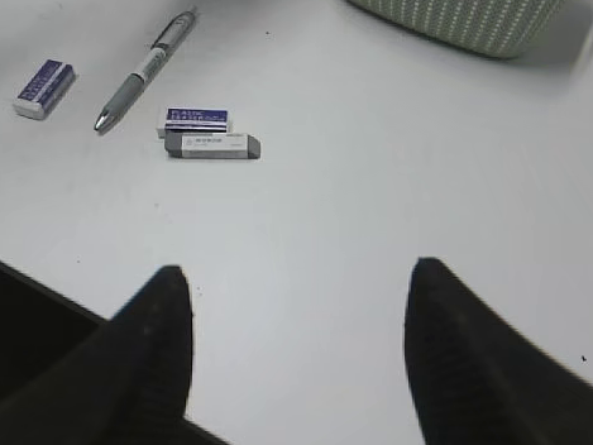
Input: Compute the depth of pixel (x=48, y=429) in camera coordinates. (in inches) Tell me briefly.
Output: About 2.8 in from the camera.
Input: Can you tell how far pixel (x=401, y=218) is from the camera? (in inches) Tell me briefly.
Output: It's 16.0 in away.
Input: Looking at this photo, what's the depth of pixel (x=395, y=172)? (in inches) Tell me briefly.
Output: Approximately 16.8 in.
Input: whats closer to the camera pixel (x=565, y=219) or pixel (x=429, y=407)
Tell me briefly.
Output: Pixel (x=429, y=407) is the nearer one.
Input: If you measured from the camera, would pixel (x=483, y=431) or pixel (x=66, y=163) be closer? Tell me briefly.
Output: The nearer one is pixel (x=483, y=431).
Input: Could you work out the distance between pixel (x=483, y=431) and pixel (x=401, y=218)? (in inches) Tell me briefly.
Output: ~12.9 in
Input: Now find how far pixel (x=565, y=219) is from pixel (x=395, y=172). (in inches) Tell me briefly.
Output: Estimated: 4.6 in.
